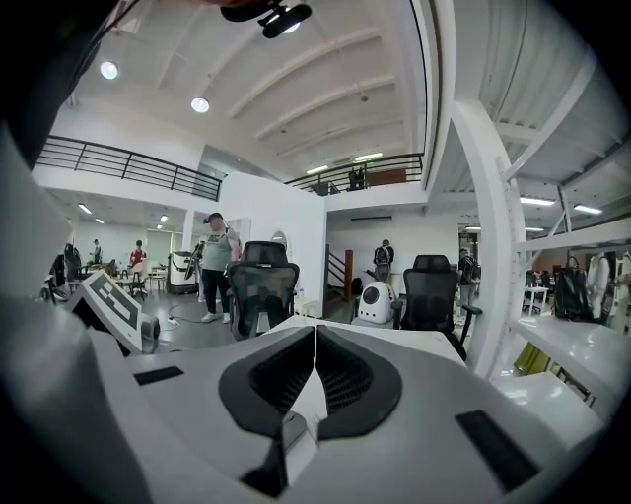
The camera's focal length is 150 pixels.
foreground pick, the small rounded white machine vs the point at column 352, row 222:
The small rounded white machine
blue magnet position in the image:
Not in the image
